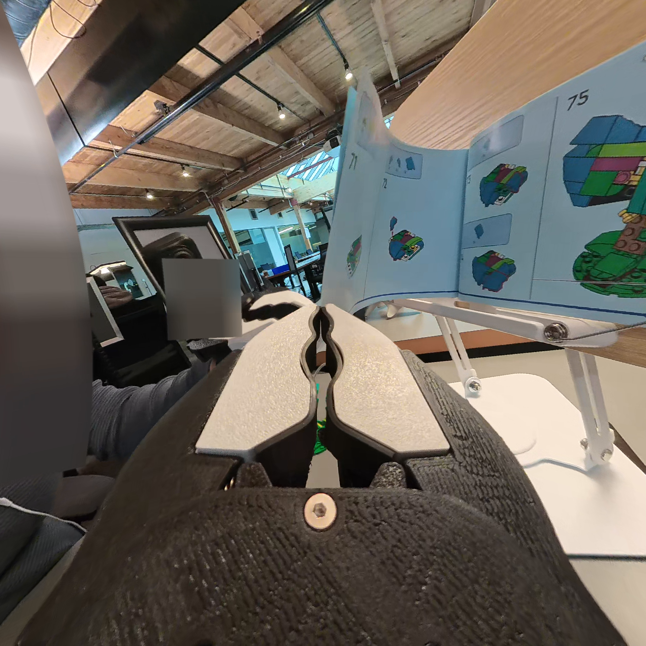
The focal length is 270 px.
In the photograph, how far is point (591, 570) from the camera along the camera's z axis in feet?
0.59

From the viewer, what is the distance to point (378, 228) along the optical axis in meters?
0.21

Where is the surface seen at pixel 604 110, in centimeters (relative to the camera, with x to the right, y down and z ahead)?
(14.1, -10.6, 13.6)

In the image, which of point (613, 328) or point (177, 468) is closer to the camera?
point (177, 468)

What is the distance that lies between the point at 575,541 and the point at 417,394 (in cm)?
23.4

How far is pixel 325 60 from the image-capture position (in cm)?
401.4

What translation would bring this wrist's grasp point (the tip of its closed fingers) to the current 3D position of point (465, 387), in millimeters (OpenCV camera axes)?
(187, 92, 210)

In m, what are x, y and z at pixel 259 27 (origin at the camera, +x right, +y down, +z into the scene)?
(-0.715, -3.349, 3.071)

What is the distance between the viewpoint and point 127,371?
1723 mm

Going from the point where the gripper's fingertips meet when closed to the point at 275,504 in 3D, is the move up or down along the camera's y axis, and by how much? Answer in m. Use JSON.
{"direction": "down", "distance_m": 0.042}

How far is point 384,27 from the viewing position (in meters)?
3.32

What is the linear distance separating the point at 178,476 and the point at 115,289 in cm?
211.7

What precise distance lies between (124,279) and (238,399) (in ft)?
19.89

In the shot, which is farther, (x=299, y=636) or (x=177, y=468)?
(x=177, y=468)

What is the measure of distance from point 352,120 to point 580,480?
0.32m

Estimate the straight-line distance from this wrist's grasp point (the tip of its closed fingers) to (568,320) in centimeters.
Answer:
13.9

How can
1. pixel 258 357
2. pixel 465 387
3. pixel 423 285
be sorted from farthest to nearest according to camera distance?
pixel 465 387, pixel 423 285, pixel 258 357

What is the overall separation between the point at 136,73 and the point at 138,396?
8.483 feet

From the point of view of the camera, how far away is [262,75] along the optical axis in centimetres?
386.8

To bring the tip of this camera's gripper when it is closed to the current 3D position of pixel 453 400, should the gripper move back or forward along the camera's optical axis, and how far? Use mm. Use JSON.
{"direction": "back", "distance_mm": 68}

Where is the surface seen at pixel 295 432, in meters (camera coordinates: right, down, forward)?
(-0.007, 0.028, 0.069)

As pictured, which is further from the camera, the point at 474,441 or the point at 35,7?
the point at 35,7

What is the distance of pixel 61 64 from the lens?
2038 millimetres

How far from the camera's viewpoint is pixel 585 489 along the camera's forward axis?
0.728 ft

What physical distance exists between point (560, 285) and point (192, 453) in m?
0.20

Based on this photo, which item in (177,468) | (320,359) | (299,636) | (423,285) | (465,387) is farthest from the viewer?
(320,359)

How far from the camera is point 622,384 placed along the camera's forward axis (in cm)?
31.0
